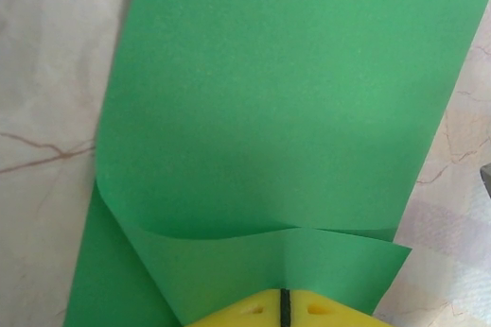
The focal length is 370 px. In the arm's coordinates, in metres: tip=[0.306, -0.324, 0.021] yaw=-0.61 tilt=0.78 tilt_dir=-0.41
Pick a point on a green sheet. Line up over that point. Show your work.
Green sheet: pixel (285, 74)
Where the gripper would land: (277, 304)
Gap right in the image ≈ 0.001 m
Gap up in the image ≈ 0.058 m
Image right, in the arm's axes = (cos(yaw), sin(yaw)) = (cos(-0.61), sin(-0.61)) = (0.820, -0.573)
Image up, in the arm's axes = (-sin(yaw), cos(yaw)) = (0.573, 0.820)
Move = gap right × image right + gap up × image up = 0.001 × (0.820, -0.573) + 0.058 × (0.573, 0.820) = (0.034, 0.047) m
Goal = tip + move = (0.306, -0.324) + (0.034, 0.047) = (0.340, -0.277) m
Length of the move = √(0.034² + 0.047²) = 0.058 m
Lined up before moving (within 0.02 m)? 0.058 ≥ 0.02, so no
